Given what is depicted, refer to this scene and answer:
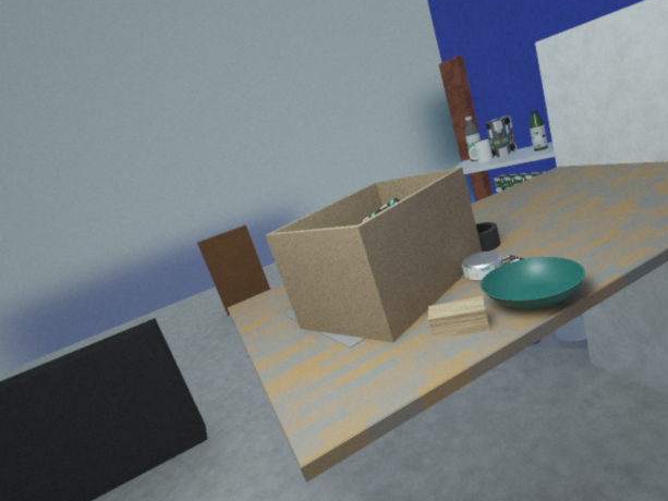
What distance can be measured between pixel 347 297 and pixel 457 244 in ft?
0.958

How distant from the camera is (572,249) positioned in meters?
0.873

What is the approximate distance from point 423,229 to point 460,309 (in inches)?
7.46

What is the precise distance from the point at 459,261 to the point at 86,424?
2.011 meters

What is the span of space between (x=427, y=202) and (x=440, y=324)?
0.257m

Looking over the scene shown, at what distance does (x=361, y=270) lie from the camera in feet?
2.404

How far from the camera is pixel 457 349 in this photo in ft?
2.204

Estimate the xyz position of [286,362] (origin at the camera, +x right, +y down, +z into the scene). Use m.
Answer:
(-0.088, 0.213, 0.822)

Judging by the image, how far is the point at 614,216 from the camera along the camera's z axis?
0.972 m

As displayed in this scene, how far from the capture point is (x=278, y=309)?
43.42 inches

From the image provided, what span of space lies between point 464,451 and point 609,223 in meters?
1.115

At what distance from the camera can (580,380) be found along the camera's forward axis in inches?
70.17

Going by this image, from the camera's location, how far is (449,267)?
2.912 feet

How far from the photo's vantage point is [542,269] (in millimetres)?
786

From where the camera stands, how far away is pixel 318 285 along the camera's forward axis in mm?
832

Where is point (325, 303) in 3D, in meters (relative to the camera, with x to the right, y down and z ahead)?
(-0.014, 0.105, 0.841)

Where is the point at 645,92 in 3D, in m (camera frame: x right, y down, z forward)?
(0.955, -0.483, 1.223)
